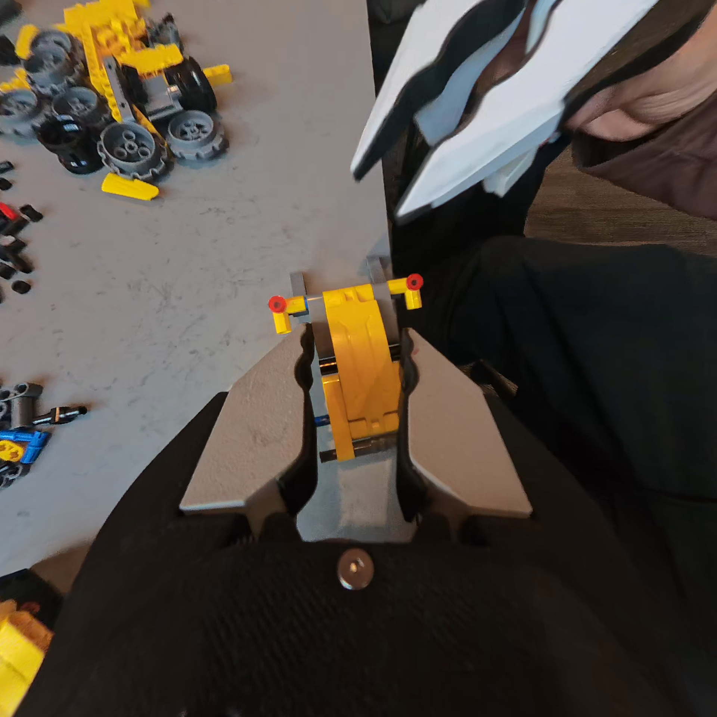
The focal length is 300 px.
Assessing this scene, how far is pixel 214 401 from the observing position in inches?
3.54

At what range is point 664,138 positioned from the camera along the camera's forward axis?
6.46 inches

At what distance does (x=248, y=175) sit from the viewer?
21.6 centimetres

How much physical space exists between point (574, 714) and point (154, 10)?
0.476 metres

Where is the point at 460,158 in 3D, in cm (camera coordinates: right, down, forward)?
(3.9, -7.7, 11.6)

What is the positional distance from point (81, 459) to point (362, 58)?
0.358 metres

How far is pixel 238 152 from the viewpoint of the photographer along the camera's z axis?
222 mm

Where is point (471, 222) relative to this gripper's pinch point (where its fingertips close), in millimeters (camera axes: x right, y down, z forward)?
(264, -305, 553)

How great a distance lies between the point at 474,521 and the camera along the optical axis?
62mm

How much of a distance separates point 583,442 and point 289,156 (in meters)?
0.344

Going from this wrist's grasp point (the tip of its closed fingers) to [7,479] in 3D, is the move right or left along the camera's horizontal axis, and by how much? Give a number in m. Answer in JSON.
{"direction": "left", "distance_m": 0.172}

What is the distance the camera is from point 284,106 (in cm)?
23.8

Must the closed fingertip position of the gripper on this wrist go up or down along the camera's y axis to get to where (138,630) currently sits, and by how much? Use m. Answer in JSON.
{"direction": "down", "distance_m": 0.054}

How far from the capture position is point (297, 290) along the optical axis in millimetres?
167

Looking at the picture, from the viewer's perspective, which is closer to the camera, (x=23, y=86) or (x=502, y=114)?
(x=502, y=114)

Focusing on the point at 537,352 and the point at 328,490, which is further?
the point at 537,352

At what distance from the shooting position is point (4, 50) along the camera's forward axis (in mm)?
239

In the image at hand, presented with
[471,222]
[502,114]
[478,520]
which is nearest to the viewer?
[478,520]

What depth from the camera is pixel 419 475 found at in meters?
0.069

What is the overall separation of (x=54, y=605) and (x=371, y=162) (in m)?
0.241

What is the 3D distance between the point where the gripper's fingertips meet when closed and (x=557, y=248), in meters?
0.279

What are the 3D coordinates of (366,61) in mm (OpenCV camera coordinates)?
(7, -255, 258)

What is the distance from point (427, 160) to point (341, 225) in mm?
96

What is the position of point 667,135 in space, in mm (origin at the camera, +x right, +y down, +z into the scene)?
(167, -120, 162)

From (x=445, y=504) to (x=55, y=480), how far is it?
0.639ft

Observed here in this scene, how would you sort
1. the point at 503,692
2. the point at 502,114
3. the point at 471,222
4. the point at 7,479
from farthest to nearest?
the point at 471,222 → the point at 7,479 → the point at 502,114 → the point at 503,692
